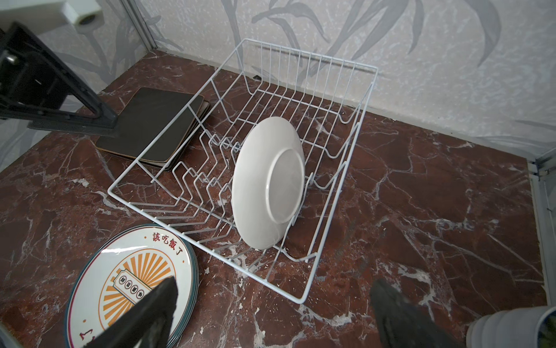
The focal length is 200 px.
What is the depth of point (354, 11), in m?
0.412
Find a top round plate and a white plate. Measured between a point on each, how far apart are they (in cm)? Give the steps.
Top round plate: at (145, 255), depth ~ 35.6 cm
White plate: at (269, 173), depth ~ 26.5 cm
Difference in the image plane ~ 26.5 cm
Depth difference = 35.6 - 26.5 = 9.1 cm
Total distance = sqrt(difference in the image plane**2 + depth difference**2) = sqrt(26.5**2 + 9.1**2) = 28.0 cm
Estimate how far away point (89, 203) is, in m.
0.432
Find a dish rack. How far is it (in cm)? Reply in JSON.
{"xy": [311, 88], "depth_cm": 58.2}
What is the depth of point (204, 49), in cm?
66.5
